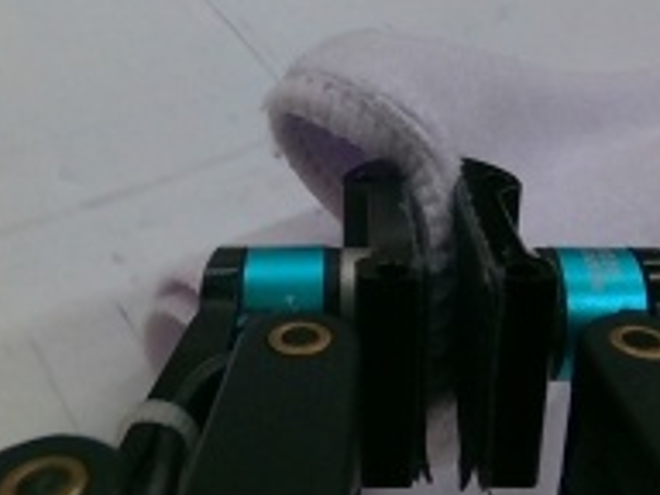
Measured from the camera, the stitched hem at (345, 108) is 11.3 cm away.
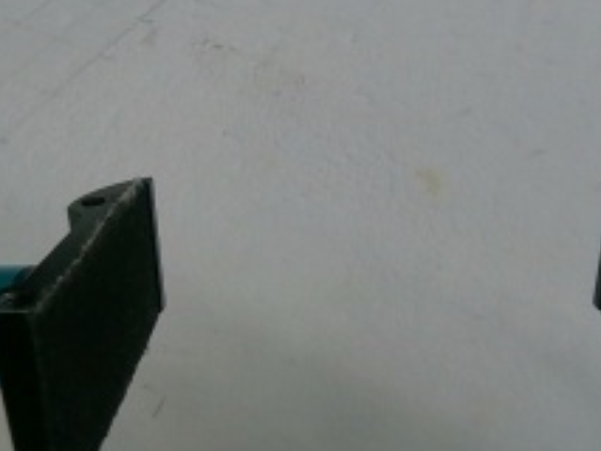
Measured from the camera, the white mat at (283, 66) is 21.6 cm away.
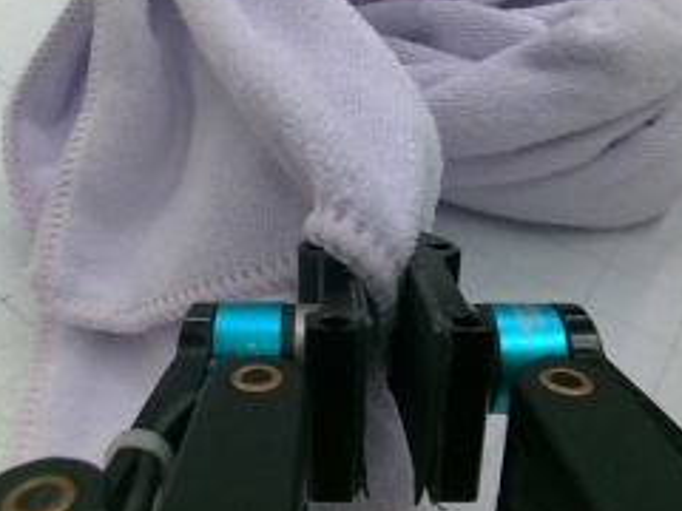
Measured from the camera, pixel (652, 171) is 18.0 cm away.
